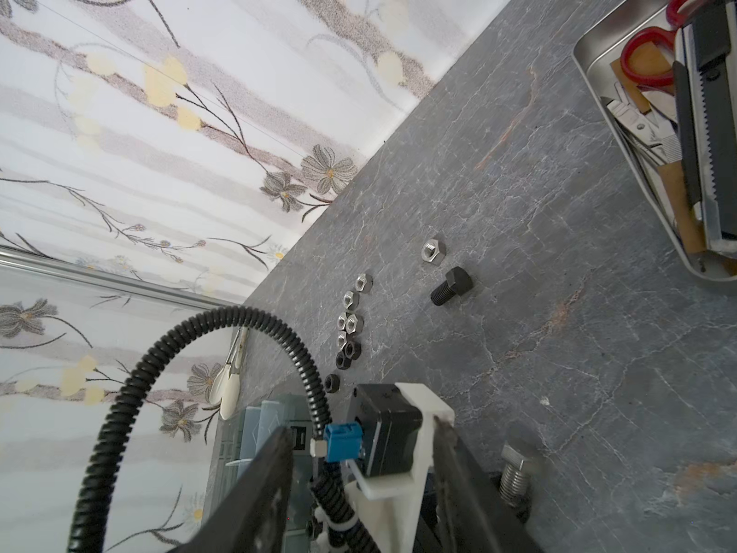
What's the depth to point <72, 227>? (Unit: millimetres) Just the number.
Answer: 667
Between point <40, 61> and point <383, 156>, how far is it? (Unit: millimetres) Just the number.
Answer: 501
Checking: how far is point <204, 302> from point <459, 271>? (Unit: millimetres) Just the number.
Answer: 863
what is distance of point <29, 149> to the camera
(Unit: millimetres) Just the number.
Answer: 516
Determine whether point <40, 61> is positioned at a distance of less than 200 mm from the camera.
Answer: No
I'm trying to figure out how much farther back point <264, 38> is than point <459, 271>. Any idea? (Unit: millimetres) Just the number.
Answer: 120
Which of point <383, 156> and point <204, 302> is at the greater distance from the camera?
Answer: point <204, 302>
